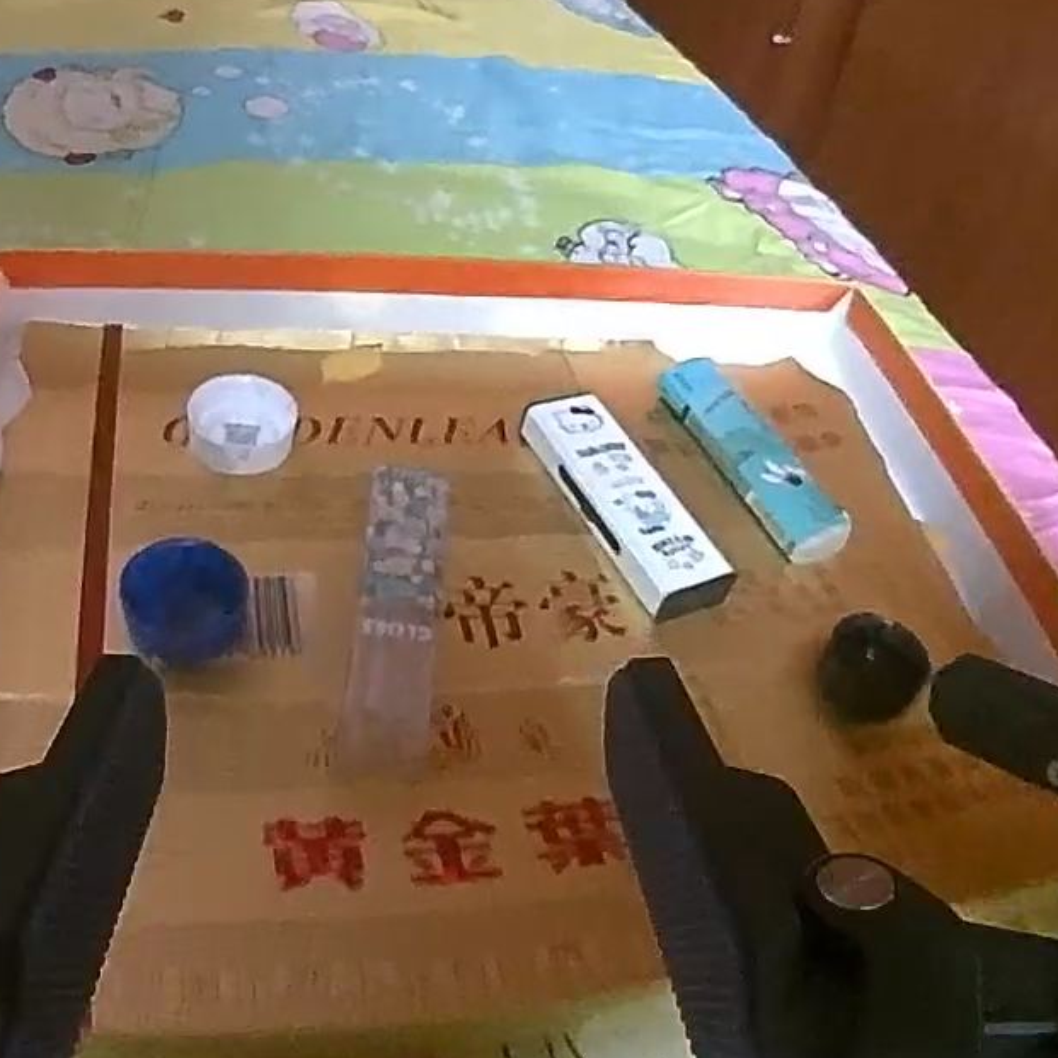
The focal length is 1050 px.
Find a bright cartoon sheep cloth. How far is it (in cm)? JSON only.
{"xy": [84, 104], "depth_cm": 46.3}
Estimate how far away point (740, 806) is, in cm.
9.0
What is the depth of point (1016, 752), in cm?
16.2
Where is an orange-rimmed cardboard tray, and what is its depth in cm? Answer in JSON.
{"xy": [454, 890], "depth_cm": 19.6}
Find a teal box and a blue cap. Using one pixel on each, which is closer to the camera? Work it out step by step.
Teal box: at (699, 397), depth ≈ 32.9 cm
Blue cap: at (178, 590), depth ≈ 24.1 cm
Compare the depths: 24.1 < 32.9
Answer: blue cap
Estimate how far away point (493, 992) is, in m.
0.171
